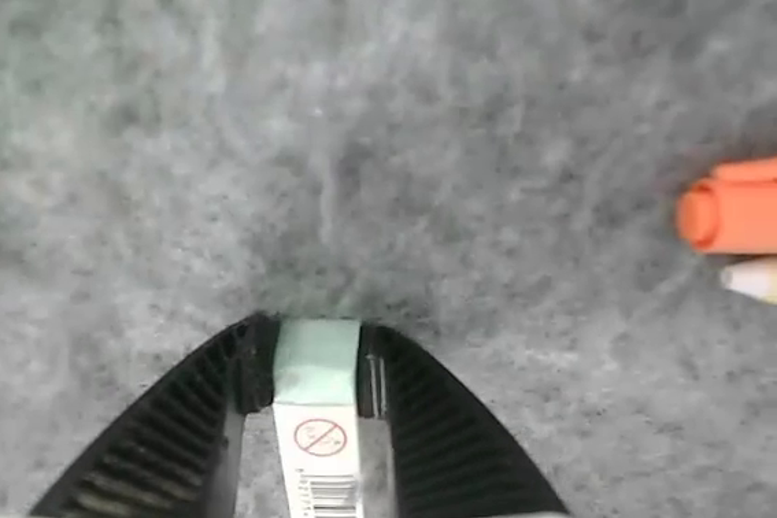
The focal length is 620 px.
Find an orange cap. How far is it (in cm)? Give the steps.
Position in the image: (728, 210)
Edges: (725, 163), (725, 254)
Apparent size = 254 - 163 = 91 px
True size ≈ 1.4 cm
Depth = focal length × true size / apparent size = 620 × 1.4 / 91 = 9.5 cm
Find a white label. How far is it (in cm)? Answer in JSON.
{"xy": [321, 472], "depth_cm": 12.3}
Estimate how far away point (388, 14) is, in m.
0.087
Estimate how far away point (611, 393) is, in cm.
12.6
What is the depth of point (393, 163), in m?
0.100
